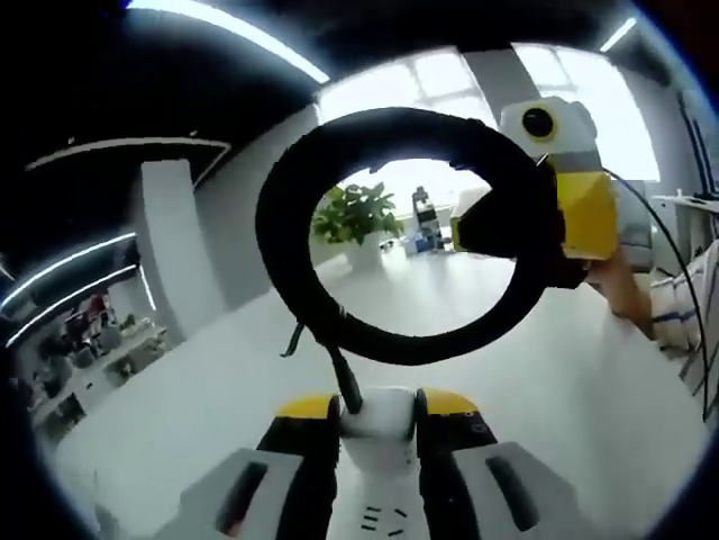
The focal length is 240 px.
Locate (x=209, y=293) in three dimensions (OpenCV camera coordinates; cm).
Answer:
(-187.9, 9.4, 231.2)

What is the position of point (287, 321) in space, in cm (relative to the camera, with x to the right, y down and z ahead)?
(-21.4, 9.2, 57.6)

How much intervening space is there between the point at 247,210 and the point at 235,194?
364mm

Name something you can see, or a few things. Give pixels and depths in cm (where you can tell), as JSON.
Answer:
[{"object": "potted plant", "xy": [354, 219], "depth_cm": 85.5}, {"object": "thick black cord", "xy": [283, 231]}, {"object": "white power strip", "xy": [380, 444], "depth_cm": 9.3}]

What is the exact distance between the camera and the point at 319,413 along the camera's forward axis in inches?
3.41

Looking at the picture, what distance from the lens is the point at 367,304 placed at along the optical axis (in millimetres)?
515

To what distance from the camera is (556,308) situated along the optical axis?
0.812 ft

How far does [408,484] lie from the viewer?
118 millimetres

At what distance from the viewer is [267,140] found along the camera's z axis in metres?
2.33

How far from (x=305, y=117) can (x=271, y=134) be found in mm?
504

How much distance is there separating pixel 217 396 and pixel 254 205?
293.1 cm

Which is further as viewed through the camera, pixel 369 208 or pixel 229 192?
pixel 229 192

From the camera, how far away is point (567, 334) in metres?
0.19

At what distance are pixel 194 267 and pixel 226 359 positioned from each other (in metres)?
2.45

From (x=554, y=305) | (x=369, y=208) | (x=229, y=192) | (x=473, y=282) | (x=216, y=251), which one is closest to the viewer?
(x=554, y=305)

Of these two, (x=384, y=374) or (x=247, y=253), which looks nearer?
(x=384, y=374)

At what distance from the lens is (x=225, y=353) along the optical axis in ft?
1.52

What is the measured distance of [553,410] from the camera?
4.91 inches
